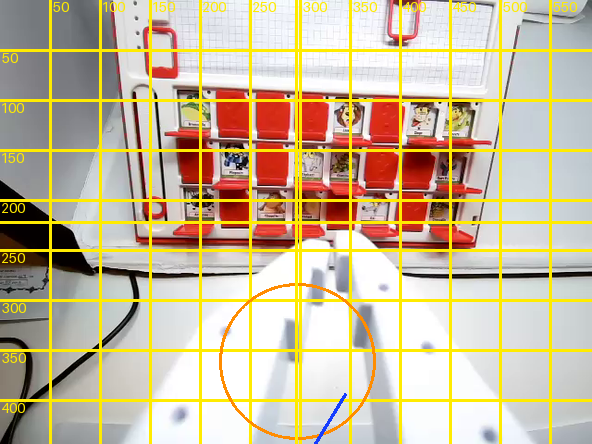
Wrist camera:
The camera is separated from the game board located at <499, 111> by 268 millimeters.
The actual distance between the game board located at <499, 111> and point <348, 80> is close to 129 millimeters.
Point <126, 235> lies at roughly 298 millimeters from the camera.
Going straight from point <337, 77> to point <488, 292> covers 244 millimeters.
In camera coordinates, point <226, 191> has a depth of 278 millimeters.
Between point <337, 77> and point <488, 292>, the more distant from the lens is point <488, 292>.
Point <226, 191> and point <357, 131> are 125 millimeters apart.
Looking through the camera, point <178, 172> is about 271 millimeters away.
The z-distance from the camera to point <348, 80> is 259 millimeters.
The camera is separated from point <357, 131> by 276 millimeters.
